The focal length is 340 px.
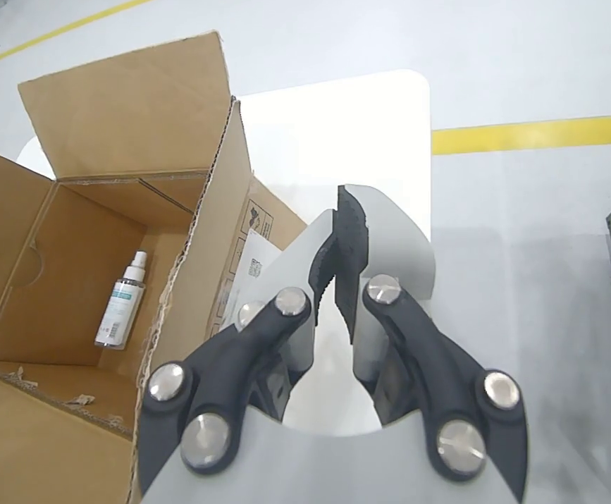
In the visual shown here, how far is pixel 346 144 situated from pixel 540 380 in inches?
30.23

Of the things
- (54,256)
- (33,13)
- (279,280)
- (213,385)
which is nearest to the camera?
(213,385)

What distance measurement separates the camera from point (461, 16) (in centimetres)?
117.8

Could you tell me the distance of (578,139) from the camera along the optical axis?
88.8 cm

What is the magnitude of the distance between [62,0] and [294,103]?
376.7cm

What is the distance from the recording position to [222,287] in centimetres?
29.8

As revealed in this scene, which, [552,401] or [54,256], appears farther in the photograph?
[552,401]

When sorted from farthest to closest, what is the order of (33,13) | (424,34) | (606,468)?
(33,13) > (424,34) > (606,468)

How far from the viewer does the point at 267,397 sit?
8.4 centimetres

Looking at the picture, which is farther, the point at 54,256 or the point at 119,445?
the point at 54,256

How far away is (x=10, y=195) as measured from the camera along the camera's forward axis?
0.423 metres

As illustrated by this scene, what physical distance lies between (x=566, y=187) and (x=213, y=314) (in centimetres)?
103.4

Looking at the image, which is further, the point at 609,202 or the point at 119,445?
the point at 609,202

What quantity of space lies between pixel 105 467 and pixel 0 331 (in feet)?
0.922

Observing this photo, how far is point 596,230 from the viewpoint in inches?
32.01

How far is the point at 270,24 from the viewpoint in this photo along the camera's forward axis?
1608 mm

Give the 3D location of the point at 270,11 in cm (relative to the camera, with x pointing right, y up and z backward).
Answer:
(-20.2, 125.0, -164.4)

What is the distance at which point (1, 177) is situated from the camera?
0.415m

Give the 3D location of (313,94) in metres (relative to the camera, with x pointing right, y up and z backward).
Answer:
(0.007, 0.261, -0.540)

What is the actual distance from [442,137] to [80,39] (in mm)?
2765

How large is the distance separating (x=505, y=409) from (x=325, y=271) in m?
0.063

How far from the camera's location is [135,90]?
335mm

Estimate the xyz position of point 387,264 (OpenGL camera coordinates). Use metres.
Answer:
(0.023, -0.004, -0.098)
